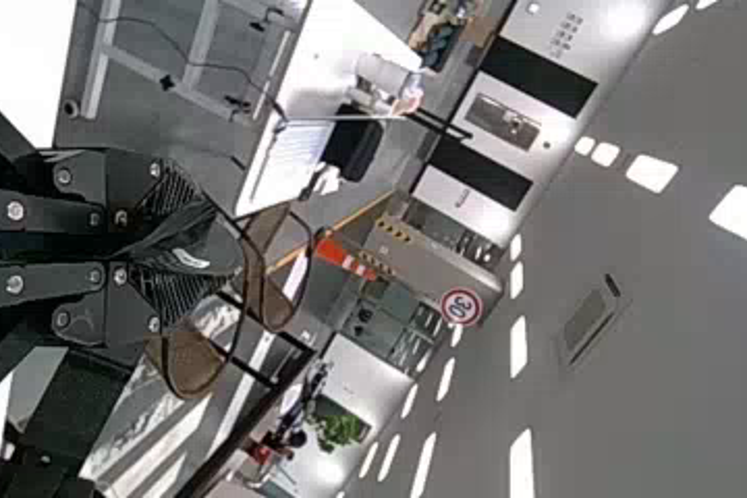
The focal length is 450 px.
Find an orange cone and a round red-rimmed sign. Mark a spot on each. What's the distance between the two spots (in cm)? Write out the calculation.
Orange cone: pixel (330, 254), depth ≈ 501.2 cm
Round red-rimmed sign: pixel (461, 301), depth ≈ 492.5 cm
Offset in the image plane ≈ 152.8 cm
Depth offset = 501.2 - 492.5 = 8.7 cm
Total distance = √(offset in the image plane² + depth offset²) = √(152.8² + 8.7²) = 153.0 cm
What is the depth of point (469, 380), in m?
6.594
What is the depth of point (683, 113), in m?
4.634
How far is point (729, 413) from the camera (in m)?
2.053
